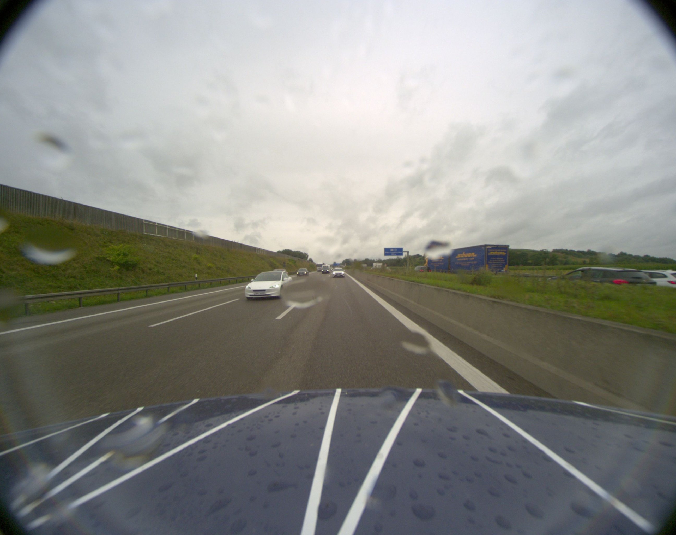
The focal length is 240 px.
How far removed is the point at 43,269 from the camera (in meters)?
14.6

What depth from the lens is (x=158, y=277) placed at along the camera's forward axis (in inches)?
886

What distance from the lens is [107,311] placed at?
10717mm

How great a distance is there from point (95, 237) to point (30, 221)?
428 centimetres

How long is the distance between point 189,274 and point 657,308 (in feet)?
107

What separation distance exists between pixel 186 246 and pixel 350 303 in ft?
113

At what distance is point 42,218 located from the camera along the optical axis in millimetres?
20030

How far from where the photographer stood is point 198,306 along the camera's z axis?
11414 mm

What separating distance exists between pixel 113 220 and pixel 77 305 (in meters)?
20.0

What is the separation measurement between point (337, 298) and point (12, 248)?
20.2 m

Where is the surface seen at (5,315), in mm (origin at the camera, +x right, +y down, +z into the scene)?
(-13350, 1826, 9507)

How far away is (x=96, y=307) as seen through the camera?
1286 cm

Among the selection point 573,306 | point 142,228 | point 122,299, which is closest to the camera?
point 573,306

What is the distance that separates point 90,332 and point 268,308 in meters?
5.30

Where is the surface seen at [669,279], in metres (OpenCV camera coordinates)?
(12.76, 0.36, 9.18)

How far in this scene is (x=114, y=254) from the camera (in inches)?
780

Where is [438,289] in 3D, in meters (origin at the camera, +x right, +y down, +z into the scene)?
(2.82, 0.55, 6.73)

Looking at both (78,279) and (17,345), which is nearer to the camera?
(17,345)

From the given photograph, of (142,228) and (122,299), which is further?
(142,228)

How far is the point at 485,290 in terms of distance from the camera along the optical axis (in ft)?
22.7

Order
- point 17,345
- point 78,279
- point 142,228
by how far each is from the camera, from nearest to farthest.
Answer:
point 17,345 < point 78,279 < point 142,228

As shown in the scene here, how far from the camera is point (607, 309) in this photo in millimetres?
3739

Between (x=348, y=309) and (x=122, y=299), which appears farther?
(x=122, y=299)
